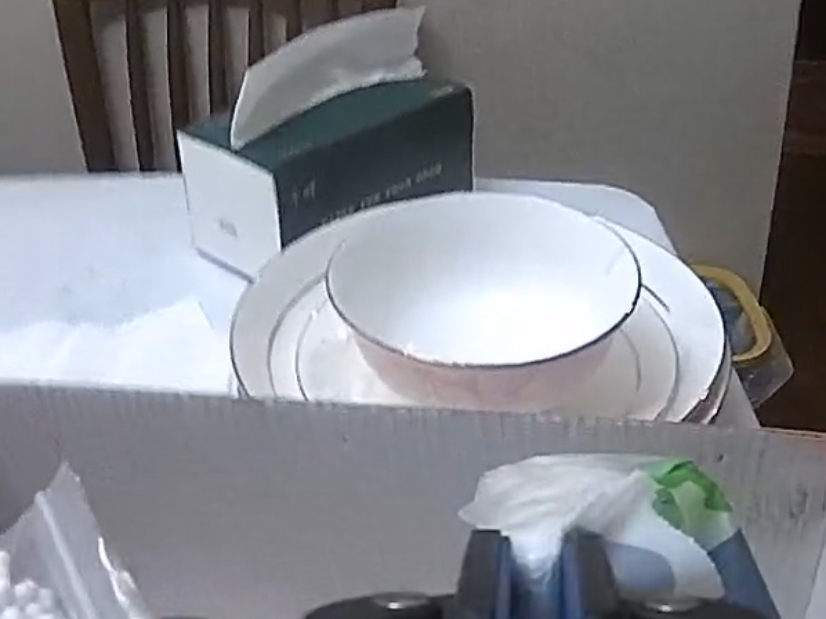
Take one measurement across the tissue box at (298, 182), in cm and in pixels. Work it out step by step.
True size ≈ 16.2 cm
Endpoints: (187, 203), (471, 151)
Size in pixels = √((471 - 187)² + (203 - 151)²) = 289 px
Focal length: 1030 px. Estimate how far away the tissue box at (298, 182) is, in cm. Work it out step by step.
Depth = focal length · true size / size in pixels = 1030 · 16.2 / 289 = 57.7 cm
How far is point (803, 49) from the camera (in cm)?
286.6
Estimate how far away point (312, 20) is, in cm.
116.5
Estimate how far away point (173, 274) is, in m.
0.537
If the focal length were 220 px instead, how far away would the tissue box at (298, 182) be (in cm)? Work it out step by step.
Depth = focal length · true size / size in pixels = 220 · 16.2 / 289 = 12.3 cm
